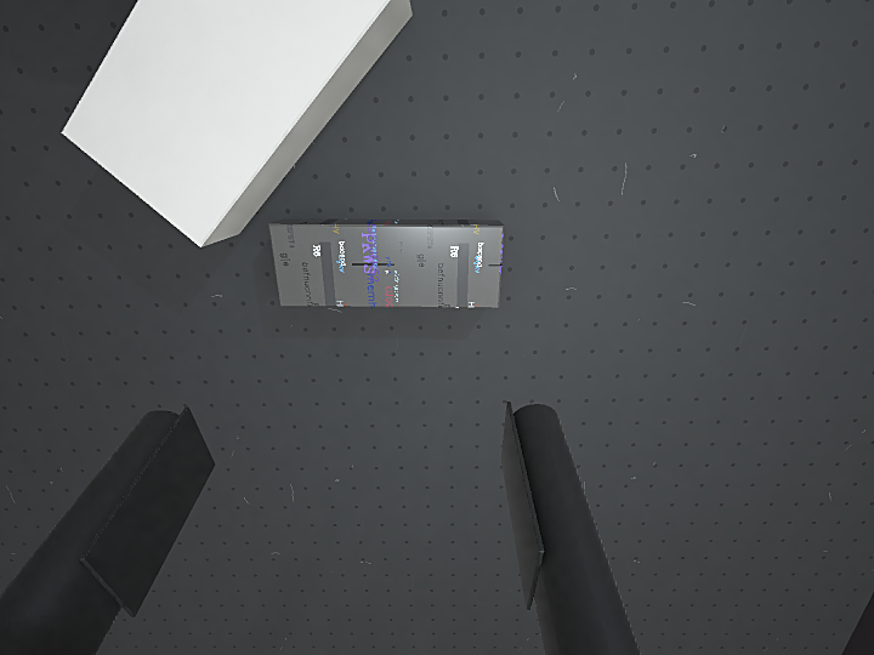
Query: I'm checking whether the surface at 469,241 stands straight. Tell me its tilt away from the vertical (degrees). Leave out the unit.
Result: 90
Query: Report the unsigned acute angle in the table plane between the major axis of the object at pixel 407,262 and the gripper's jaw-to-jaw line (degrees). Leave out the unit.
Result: 1
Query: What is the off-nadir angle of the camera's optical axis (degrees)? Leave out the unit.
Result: 22
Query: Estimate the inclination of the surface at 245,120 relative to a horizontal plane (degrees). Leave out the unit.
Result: 0
